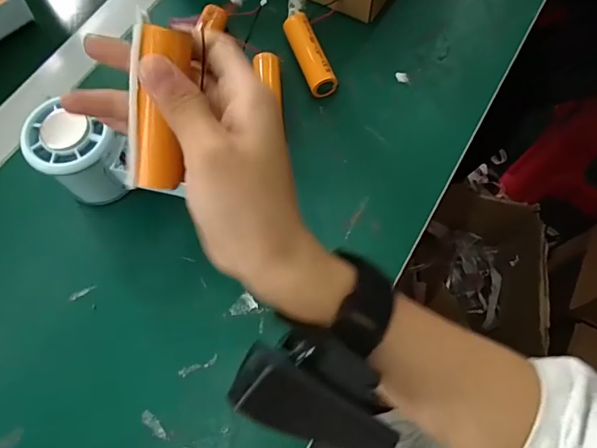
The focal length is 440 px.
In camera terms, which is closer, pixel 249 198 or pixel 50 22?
pixel 249 198

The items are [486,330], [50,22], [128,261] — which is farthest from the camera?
[486,330]

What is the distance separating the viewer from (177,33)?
0.191m

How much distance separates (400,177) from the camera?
330 millimetres

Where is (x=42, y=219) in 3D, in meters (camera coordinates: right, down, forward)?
(-0.187, -0.004, 0.330)

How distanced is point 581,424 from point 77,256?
0.327 m

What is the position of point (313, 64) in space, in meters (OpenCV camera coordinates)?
(0.012, -0.126, 0.346)

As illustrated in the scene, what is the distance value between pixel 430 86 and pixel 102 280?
0.964 feet

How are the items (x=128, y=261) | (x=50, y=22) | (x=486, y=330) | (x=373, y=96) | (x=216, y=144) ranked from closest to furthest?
(x=216, y=144), (x=128, y=261), (x=373, y=96), (x=50, y=22), (x=486, y=330)

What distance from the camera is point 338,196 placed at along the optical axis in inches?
12.93

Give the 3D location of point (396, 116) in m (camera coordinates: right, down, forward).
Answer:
(0.079, -0.086, 0.351)

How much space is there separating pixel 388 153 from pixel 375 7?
5.17 inches

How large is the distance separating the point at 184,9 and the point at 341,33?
0.460 ft

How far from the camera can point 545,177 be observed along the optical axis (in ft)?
3.235

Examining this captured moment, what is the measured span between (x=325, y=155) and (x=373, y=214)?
0.059 m

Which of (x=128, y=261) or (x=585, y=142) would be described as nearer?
(x=128, y=261)

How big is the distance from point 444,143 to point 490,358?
168mm

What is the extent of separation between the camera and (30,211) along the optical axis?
33.1cm

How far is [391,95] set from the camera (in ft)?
1.178

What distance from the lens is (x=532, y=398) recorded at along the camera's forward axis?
0.233 metres

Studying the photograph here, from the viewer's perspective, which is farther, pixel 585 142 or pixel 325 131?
pixel 585 142

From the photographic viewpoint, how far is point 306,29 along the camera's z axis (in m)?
0.357

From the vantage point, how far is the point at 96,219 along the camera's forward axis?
33.2cm
